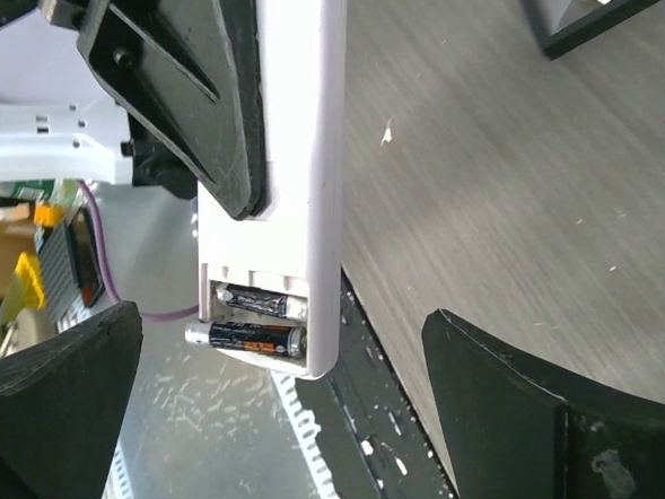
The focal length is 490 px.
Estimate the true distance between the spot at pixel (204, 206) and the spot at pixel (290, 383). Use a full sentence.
The distance separating the spot at pixel (204, 206) and the spot at pixel (290, 383) is roughly 341 mm.
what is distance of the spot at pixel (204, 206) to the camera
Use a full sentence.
The camera sees the spot at pixel (204, 206) at a depth of 163 mm.
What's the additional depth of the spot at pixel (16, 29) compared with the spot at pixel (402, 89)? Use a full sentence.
With the spot at pixel (402, 89) set to zero depth, the spot at pixel (16, 29) sits at 175 mm.
